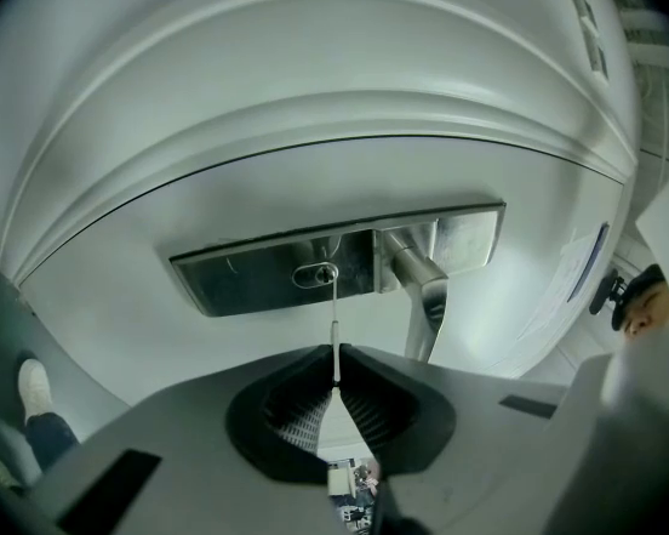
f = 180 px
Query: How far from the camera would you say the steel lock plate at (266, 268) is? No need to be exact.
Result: Roughly 14 cm.
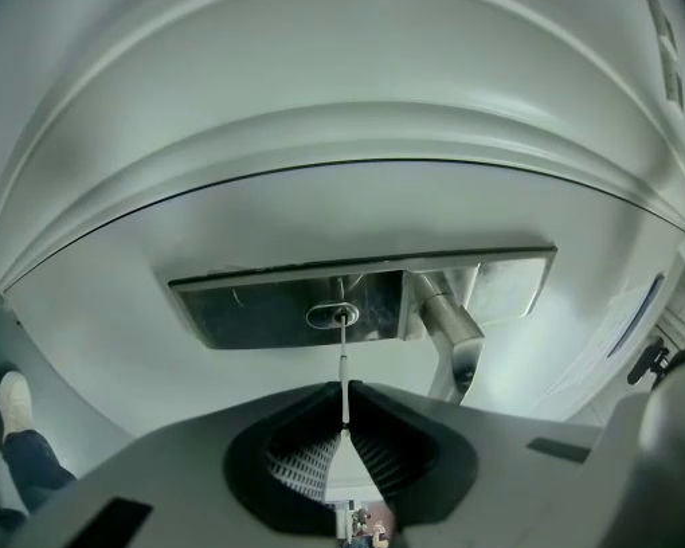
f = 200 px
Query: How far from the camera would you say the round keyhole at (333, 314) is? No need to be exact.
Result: Roughly 14 cm.
